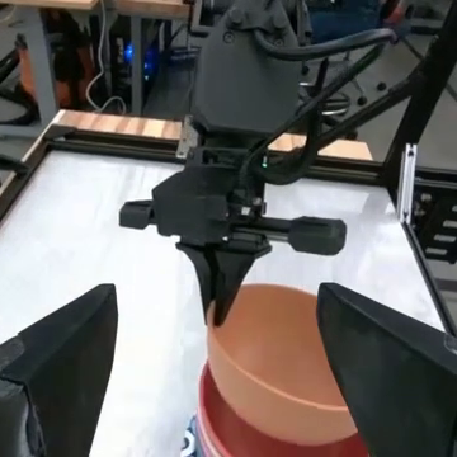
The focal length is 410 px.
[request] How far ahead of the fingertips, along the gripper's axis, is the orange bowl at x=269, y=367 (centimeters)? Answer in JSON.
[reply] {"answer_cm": 21.8}
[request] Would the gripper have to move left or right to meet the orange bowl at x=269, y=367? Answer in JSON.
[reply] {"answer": "right"}
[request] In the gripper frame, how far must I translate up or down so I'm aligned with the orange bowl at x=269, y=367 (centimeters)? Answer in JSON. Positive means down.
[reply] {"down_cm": 19.2}
